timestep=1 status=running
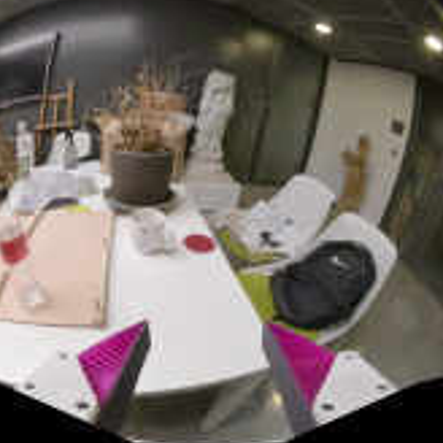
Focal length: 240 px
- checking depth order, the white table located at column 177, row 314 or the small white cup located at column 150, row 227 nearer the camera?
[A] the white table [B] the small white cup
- A
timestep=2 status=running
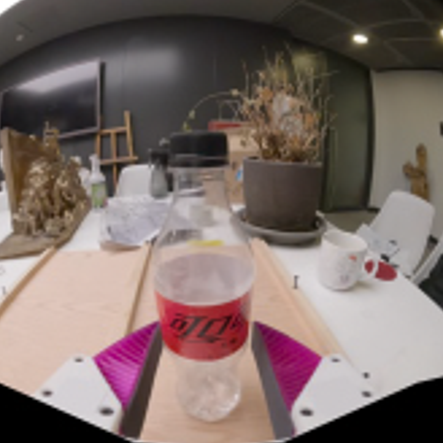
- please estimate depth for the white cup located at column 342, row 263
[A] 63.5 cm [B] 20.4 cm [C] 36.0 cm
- C
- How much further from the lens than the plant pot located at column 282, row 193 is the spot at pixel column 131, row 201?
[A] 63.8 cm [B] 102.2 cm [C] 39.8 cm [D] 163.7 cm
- C
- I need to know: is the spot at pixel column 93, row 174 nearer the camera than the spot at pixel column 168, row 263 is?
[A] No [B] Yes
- A
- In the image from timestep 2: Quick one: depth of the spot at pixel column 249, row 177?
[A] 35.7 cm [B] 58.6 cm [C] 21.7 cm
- B
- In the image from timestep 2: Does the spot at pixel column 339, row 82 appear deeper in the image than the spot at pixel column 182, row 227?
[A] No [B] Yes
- B
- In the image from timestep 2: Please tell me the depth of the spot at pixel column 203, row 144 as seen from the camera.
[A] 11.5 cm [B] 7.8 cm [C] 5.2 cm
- A
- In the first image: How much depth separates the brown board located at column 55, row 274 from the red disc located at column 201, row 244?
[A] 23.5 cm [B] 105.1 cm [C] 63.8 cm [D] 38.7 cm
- A
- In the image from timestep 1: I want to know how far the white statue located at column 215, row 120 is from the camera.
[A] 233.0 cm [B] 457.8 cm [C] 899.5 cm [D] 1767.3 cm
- A
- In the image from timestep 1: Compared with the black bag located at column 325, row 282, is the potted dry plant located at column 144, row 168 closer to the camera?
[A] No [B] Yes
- B
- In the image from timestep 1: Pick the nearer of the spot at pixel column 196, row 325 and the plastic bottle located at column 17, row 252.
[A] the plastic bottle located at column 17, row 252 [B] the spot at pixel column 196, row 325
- A
